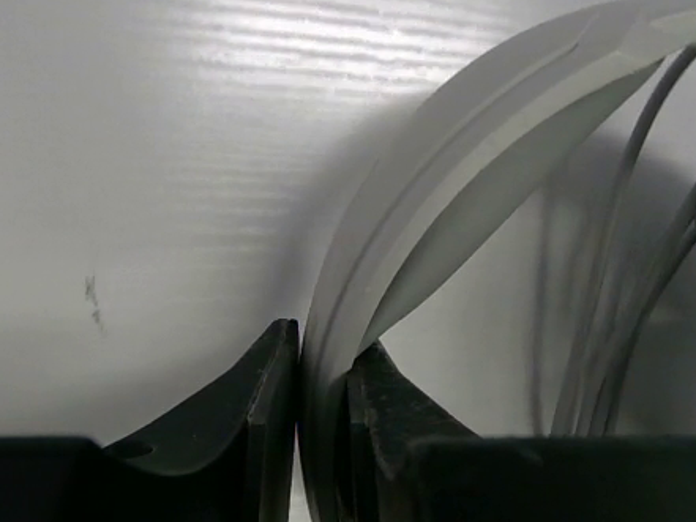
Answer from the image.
| the spot at pixel x=455, y=302/the spot at pixel x=360, y=404 closer to camera | the spot at pixel x=360, y=404 |
| farther target (the spot at pixel x=502, y=393, the spot at pixel x=338, y=308) | the spot at pixel x=502, y=393 |
| measured depth of the spot at pixel x=228, y=160 | 16.4 cm |
| nearer of the spot at pixel x=264, y=385 and the spot at pixel x=44, y=231 | the spot at pixel x=264, y=385 |
| distance between the spot at pixel x=360, y=404 and the spot at pixel x=228, y=160 | 9.3 cm |
